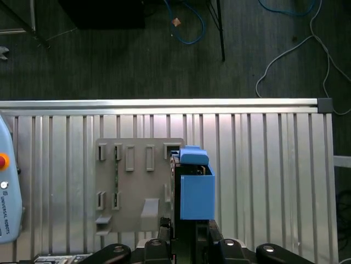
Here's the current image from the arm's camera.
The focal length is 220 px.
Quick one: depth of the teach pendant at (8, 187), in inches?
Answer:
Approx. 18.0 inches.
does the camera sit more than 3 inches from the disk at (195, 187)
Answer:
Yes.
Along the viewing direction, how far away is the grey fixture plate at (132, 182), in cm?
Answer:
Approx. 50.3 centimeters.
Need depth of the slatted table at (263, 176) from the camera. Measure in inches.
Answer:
Approx. 20.9 inches.
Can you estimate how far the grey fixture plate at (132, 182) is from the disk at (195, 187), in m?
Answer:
Approx. 0.407 meters.
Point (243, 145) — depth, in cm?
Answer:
Approx. 53.2 centimeters.
